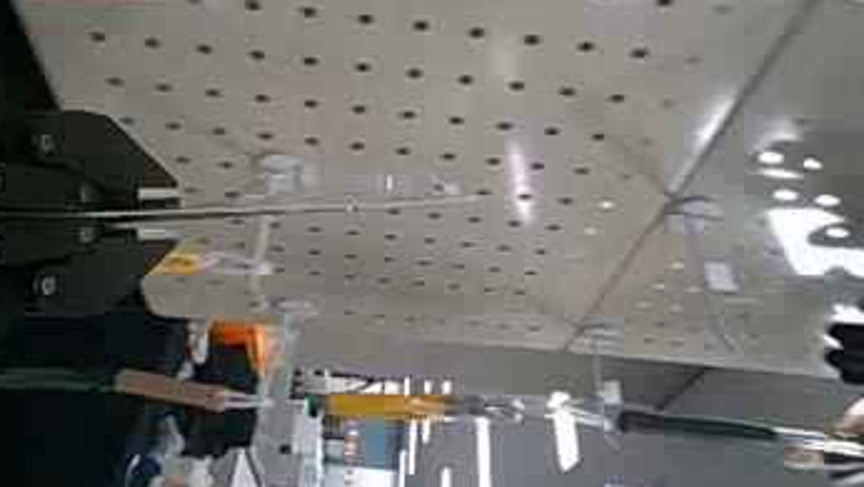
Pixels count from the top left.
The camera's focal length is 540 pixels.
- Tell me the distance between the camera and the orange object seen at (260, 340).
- Roughly 66.6 inches.
